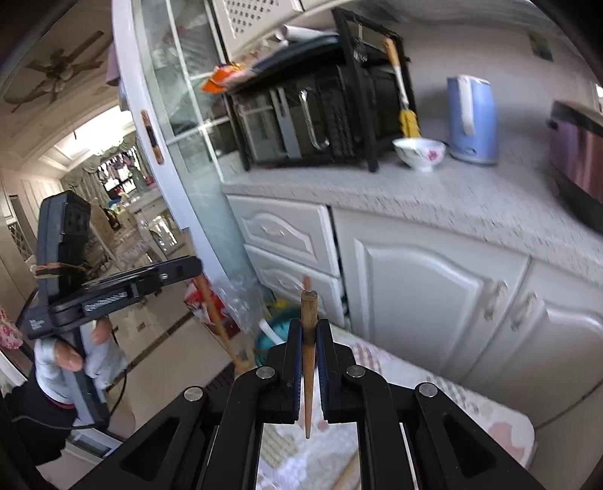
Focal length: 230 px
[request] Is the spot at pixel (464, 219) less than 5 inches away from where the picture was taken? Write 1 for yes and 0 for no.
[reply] 0
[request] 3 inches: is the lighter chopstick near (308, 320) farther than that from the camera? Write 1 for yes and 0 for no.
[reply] 1
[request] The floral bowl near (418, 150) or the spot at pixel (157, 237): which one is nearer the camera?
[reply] floral bowl near (418, 150)
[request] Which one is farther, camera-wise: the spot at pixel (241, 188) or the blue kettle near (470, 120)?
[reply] spot at pixel (241, 188)
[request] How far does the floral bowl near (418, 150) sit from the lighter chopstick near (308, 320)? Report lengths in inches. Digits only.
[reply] 18.1
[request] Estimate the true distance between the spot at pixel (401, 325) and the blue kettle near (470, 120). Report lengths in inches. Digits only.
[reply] 22.4
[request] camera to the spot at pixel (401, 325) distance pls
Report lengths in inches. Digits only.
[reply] 23.7
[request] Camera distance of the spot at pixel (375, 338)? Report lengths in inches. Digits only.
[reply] 29.0
